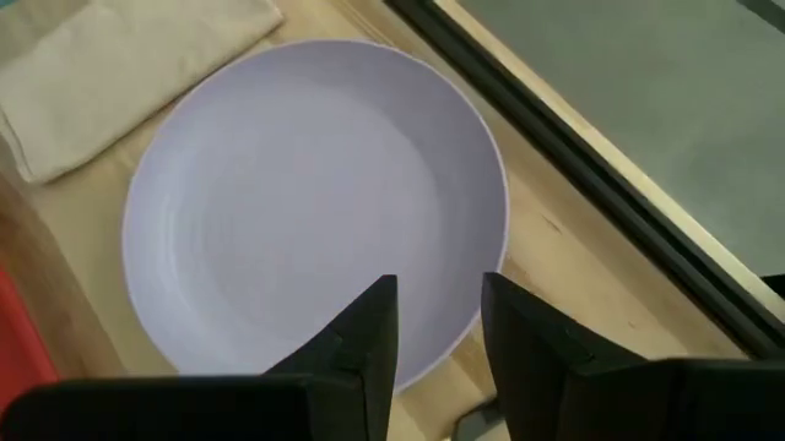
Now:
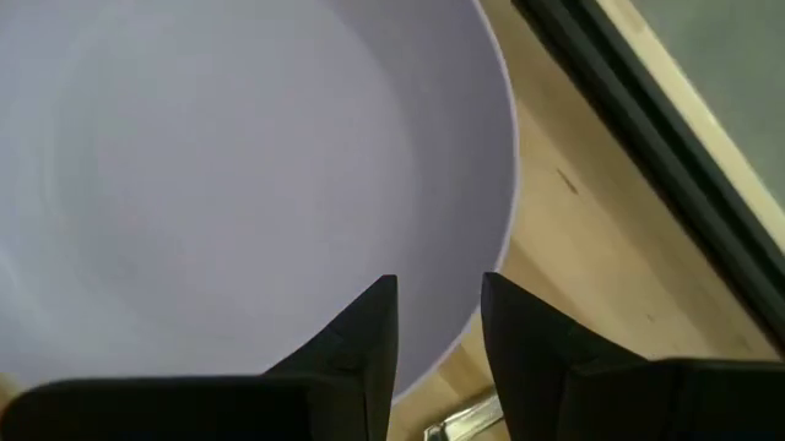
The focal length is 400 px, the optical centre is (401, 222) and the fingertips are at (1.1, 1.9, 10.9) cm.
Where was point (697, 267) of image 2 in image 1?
[662, 286]
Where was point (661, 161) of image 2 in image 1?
[616, 205]
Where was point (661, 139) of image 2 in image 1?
[617, 195]
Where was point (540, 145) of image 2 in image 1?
[529, 200]
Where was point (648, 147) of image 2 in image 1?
[604, 197]
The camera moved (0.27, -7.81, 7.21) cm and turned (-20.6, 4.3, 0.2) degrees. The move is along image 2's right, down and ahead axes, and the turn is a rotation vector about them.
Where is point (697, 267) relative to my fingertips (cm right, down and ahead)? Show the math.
Same point in image 1: (662, 286)
Lens distortion: small
With the camera's turn undone = (662, 286) rotated by (20.6, -4.3, -0.2) degrees = (623, 140)
Shift in y = 140 - 267 = -127 px
Pixels from centre = 140 - 222 = -82 px
Depth = (focal length × move down - pixels from centre × move ahead) / shift = (400 × (-7.81) - (-82) × 7.21) / (-127) = (-3124 - (-591.22)) / (-127) = -2532.78 / (-127) = 19.9 cm
Right of the camera ≈ 14.9 cm
Down from the camera ≈ 2.3 cm
From the fingertips = (right, down, depth) - fingertips = (14.9, 2.3, 19.9) - (1.1, 1.9, 10.9) = (13.8, 0.4, 9.0) cm
Between the fingers? no
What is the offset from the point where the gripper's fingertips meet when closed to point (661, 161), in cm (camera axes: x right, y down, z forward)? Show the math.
Same point in image 1: (616, 205)
Lens distortion: small
With the camera's turn undone = (616, 205) rotated by (20.6, -4.3, -0.2) degrees = (594, 55)
Shift in y = 55 - 161 = -106 px
Pixels from centre = 55 - 222 = -167 px
Depth = (focal length × move down - pixels from centre × move ahead) / shift = (400 × (-7.81) - (-167) × 7.21) / (-106) = (-3124 - (-1204.07)) / (-106) = -1919.93 / (-106) = 18.1 cm
Right of the camera = (x - centre x) × depth / focal length = (661 - 401) × 18.1 / 400 = 11.8 cm
Down from the camera = (y - centre y) × depth / focal length = (161 - 222) × 18.1 / 400 = -2.8 cm
From the fingertips = (right, down, depth) - fingertips = (11.8, -2.8, 18.1) - (1.1, 1.9, 10.9) = (10.7, -4.7, 7.2) cm
Between the fingers? no
